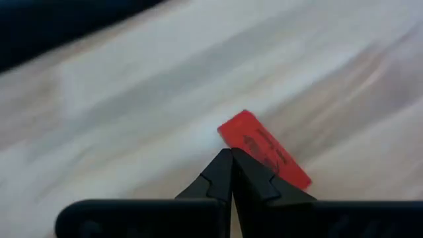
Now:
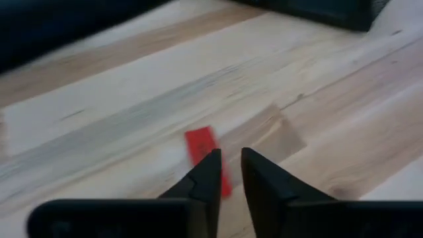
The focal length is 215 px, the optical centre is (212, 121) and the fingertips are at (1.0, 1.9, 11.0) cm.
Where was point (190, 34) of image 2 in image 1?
out of view
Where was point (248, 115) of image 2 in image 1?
[333, 64]
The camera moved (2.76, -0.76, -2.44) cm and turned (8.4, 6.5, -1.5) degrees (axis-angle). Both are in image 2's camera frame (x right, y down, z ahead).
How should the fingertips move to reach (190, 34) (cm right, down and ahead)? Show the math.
Same point in image 1: out of view, so can't triangulate
Estimated depth ≈ 20.1 cm
Right of the camera = (x - centre x) × depth / focal length = (190 - 212) × 20.1 / 215 = -2.1 cm
Down from the camera = (y - centre y) × depth / focal length = (34 - 121) × 20.1 / 215 = -8.1 cm
Offset = (right, down, depth) - fingertips = (-2.1, -8.1, 20.1) - (1.0, 1.9, 11.0) = (-3.1, -10.0, 9.1) cm
Between the fingers? no
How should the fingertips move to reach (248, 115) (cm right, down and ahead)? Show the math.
Same point in image 1: (333, 64)
Lens distortion: small
Corrected for the turn = (333, 64) rotated by (-8.4, -6.5, 1.5) degrees = (301, 101)
Shift in x = 301 - 248 = 53 px
Pixels from centre = 301 - 212 = 89 px
Depth = (focal length × move right - pixels from centre × move ahead) / shift = (215 × 2.76 - 89 × (-2.44)) / 53 = (593.4 - (-217.16)) / 53 = 810.56 / 53 = 15.3 cm
Right of the camera = (x - centre x) × depth / focal length = (248 - 212) × 15.3 / 215 = 2.6 cm
Down from the camera = (y - centre y) × depth / focal length = (115 - 121) × 15.3 / 215 = -0.4 cm
Offset = (right, down, depth) - fingertips = (2.6, -0.4, 15.3) - (1.0, 1.9, 11.0) = (1.6, -2.3, 4.3) cm
Between the fingers? no
